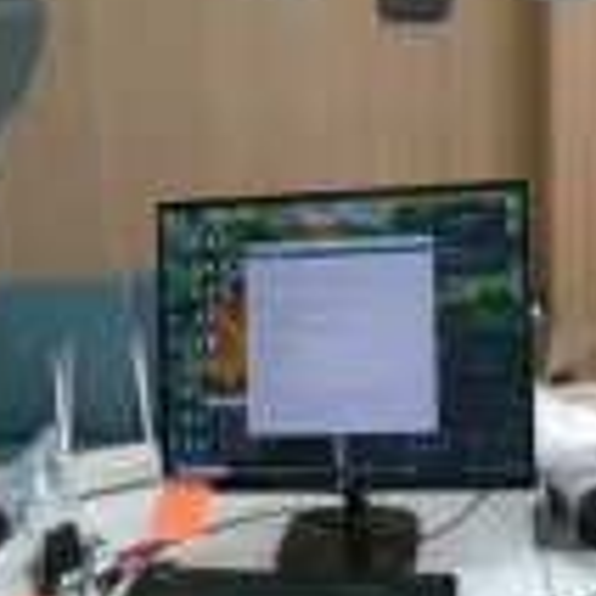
I need to know which of the spot at pixel column 491, row 250 and the spot at pixel column 2, row 188 is farther from the camera. Tell me briefly. The spot at pixel column 2, row 188, it's more distant.
Compute the depth of the spot at pixel column 548, row 42 in camera coordinates. In m, please. Round it. Tell me briefly. About 2.5 meters from the camera.
what is distance between the spot at pixel column 2, row 188 and the spot at pixel column 64, row 8
In m, please. Round it. Tell me briefly. About 0.5 meters.
